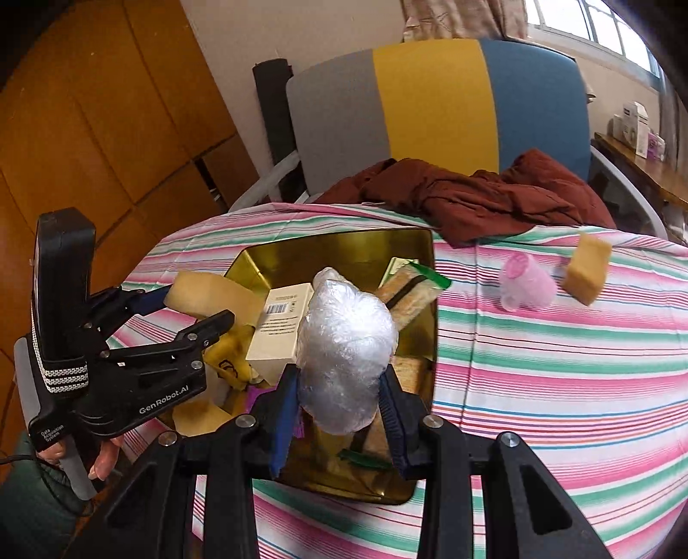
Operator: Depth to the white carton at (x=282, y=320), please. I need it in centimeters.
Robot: 25.3 centimeters
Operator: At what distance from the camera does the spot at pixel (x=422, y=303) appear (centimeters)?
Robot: 21.5 centimeters
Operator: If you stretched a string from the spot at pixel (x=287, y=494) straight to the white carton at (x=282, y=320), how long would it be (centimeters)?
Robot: 16.7 centimeters
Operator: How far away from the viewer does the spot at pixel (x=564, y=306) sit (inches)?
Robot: 8.8 inches
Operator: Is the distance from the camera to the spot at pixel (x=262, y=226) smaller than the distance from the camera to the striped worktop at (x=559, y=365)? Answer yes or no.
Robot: no
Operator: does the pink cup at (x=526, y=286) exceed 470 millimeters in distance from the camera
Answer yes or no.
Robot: no
